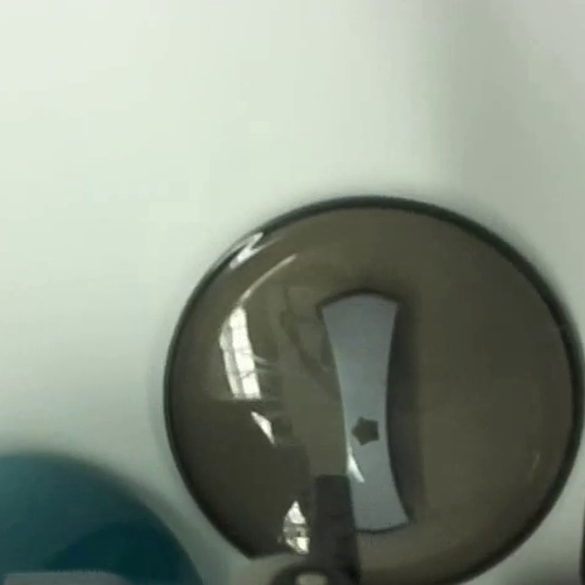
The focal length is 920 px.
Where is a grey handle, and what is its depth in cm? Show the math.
Location: (359, 317)
Edge pixels: (358, 294), (369, 531)
Size in the image = √((369 − 358)² + (531 − 294)²) = 237 px
Real size ≈ 6.5 cm
Distance from the camera = focal length × real size / size in the image = 920 × 6.5 / 237 = 25.2 cm
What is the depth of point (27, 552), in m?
0.210
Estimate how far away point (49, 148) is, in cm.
24.4
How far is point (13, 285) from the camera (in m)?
0.257
